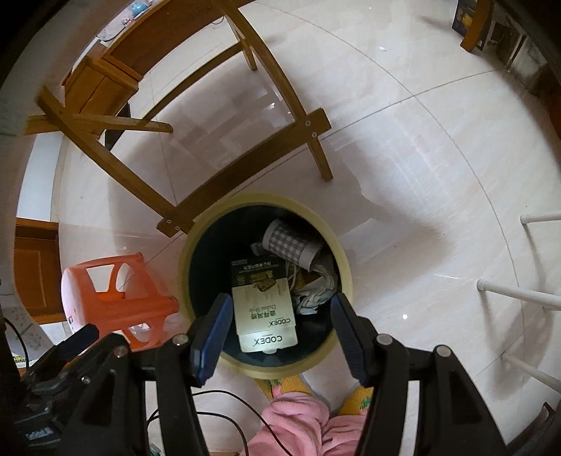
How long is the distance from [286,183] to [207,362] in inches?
18.04

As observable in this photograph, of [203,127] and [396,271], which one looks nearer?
[396,271]

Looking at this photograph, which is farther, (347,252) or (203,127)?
(203,127)

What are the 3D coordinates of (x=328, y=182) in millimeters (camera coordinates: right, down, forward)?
(106, -131, 462)

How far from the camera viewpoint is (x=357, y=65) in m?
0.46

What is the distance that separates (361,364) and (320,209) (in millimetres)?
415

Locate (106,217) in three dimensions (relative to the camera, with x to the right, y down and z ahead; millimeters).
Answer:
(-801, -110, 743)

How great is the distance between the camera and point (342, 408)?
390 mm

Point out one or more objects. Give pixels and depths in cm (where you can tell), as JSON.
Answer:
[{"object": "CODEX box", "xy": [265, 309]}, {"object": "trash bin", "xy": [345, 267], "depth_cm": 20.5}]

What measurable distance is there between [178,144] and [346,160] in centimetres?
55.4

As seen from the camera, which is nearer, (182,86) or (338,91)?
(182,86)

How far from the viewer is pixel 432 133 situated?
39.2 cm

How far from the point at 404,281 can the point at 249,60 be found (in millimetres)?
780

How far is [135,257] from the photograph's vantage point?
2.000 ft

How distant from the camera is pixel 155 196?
14.71 inches

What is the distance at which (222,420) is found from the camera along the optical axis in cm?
50.5

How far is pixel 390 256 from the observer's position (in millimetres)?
413

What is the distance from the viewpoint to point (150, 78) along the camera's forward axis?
779 mm
